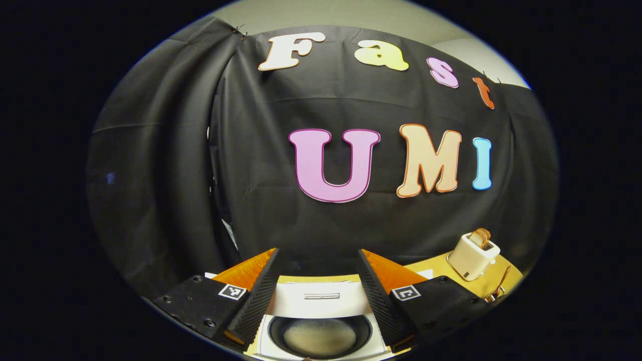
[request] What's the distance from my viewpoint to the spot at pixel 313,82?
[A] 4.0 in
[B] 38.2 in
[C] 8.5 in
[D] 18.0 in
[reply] D
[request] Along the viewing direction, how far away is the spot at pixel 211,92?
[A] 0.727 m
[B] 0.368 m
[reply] B
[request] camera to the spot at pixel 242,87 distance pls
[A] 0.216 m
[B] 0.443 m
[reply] B
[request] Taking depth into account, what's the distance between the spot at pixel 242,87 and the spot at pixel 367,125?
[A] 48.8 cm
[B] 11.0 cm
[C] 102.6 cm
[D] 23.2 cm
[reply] A
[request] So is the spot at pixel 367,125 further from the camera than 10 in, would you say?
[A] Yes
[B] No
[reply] A
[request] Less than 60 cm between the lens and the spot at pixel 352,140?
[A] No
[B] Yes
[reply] B
